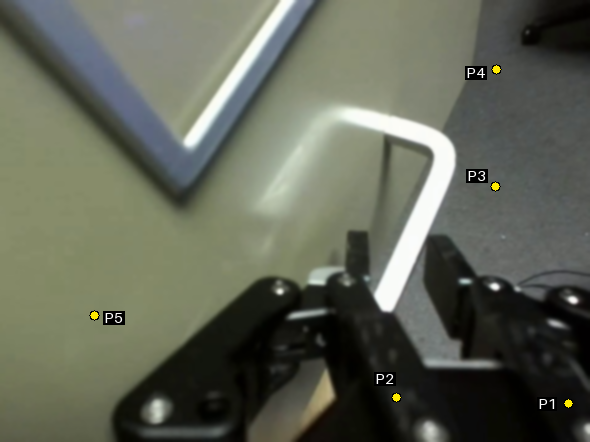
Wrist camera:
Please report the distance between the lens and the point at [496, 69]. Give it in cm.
161.2
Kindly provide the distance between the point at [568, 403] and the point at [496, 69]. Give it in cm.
177.9
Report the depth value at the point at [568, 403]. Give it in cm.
7.4
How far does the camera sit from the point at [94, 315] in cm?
10.1
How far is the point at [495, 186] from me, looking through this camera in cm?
140.0
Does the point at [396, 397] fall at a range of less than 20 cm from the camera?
Yes.
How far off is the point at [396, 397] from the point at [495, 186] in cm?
146.6
